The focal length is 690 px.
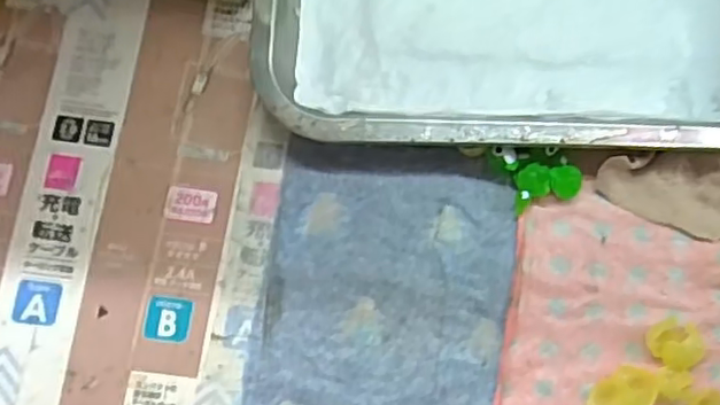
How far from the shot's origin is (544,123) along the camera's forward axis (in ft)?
1.044

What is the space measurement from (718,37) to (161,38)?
0.281m

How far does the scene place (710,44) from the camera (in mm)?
329

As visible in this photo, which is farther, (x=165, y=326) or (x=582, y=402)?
(x=165, y=326)

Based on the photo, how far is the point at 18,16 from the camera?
1.312 feet

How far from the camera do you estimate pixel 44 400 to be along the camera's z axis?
1.145 feet

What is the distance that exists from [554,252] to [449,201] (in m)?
0.057

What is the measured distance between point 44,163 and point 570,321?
26.4 cm

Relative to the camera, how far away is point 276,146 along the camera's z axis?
1.189 ft

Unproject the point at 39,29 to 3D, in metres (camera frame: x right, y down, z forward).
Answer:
(-0.151, -0.083, 0.398)

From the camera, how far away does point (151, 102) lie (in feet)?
1.236

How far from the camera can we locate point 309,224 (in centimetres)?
34.8

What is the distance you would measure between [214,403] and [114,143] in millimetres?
136

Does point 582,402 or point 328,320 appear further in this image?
point 328,320

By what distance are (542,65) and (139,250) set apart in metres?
0.214

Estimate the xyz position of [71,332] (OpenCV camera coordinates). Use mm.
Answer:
(-128, 63, 355)

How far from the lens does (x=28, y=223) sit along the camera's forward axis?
37.0 centimetres

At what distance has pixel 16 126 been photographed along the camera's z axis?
1.258 feet

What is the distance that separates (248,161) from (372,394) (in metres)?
0.130

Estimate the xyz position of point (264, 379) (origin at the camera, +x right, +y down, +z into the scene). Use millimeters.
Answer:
(-41, 83, 331)
